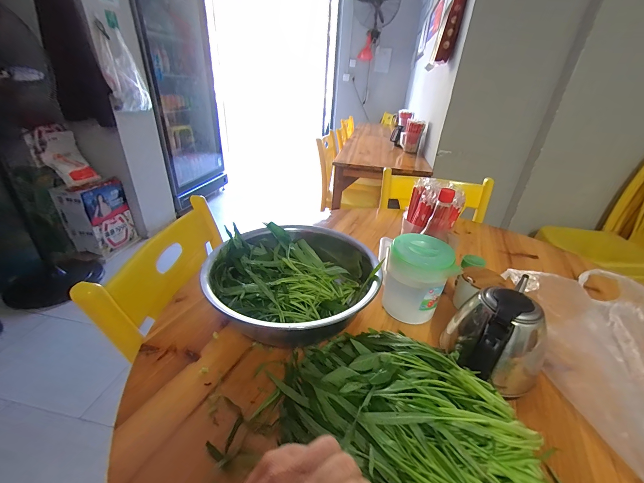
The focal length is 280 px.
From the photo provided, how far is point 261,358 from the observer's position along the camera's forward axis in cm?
45.1

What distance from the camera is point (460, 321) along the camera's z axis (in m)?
0.45

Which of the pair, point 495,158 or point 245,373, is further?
point 495,158

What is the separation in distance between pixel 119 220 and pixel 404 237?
1.71 metres

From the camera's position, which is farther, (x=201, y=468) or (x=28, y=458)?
(x=28, y=458)

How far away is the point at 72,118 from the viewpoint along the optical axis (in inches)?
51.57

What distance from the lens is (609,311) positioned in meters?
0.56

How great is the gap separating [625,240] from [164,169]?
2.53m

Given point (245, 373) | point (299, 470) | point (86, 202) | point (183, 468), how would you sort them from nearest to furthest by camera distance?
point (299, 470), point (183, 468), point (245, 373), point (86, 202)

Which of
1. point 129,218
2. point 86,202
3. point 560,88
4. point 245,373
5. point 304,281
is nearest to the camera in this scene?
point 245,373

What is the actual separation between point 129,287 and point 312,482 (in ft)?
1.46

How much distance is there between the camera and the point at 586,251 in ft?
4.87

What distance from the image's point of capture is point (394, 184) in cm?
108.2

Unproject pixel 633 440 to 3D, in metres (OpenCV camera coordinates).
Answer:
(0.379, 0.242, 0.340)

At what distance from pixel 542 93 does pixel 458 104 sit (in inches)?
13.52

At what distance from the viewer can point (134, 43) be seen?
142.0cm

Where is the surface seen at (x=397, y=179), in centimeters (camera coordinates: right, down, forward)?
(29.3, -23.9, 107.7)

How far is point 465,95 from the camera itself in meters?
1.31

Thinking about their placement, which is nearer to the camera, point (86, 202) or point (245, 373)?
point (245, 373)

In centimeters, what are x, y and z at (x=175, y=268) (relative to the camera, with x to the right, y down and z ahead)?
(-32.0, 5.9, 61.0)

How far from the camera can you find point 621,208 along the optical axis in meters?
1.34

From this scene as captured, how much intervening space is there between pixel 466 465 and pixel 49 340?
148.7cm

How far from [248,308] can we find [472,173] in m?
1.46
